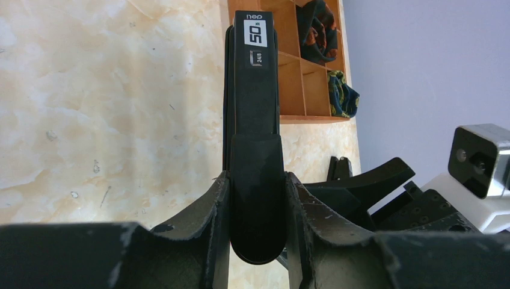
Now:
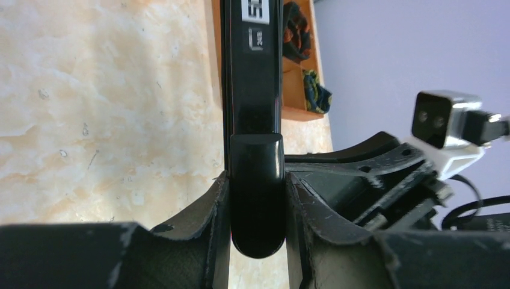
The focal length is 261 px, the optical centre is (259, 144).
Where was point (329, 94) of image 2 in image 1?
[356, 96]
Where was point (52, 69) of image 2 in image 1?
[58, 107]
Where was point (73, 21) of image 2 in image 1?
[78, 51]
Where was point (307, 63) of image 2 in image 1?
[333, 64]
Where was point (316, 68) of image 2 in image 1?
[342, 67]
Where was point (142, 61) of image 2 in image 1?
[153, 83]
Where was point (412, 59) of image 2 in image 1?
[453, 50]
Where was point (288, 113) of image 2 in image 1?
[311, 121]
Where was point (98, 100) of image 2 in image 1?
[109, 133]
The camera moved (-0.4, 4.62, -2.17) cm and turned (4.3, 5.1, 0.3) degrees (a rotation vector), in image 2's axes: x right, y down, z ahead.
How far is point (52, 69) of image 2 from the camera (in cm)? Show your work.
In image 1: (58, 107)
Lens distortion: small
Without the rotation = (58, 107) rotated by (-4.3, -5.1, -0.3) degrees = (20, 126)
Shift in y = 126 − 69 = 57 px
Pixels from centre = 126 − 144 = -18 px
Depth = (focal length × move down − pixels from centre × move ahead) / shift = (261 × 4.62 − (-18) × (-2.17)) / 57 = (1205.82 − 39.06) / 57 = 1166.76 / 57 = 20.5 cm
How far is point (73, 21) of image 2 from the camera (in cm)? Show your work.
In image 1: (78, 51)
Lens distortion: small
Without the rotation = (78, 51) rotated by (-4.3, -5.1, -0.3) degrees = (46, 68)
Shift in y = 68 − 21 = 47 px
Pixels from centre = 68 − 144 = -76 px
Depth = (focal length × move down − pixels from centre × move ahead) / shift = (261 × 4.62 − (-76) × (-2.17)) / 47 = (1205.82 − 164.92) / 47 = 1040.9 / 47 = 22.1 cm
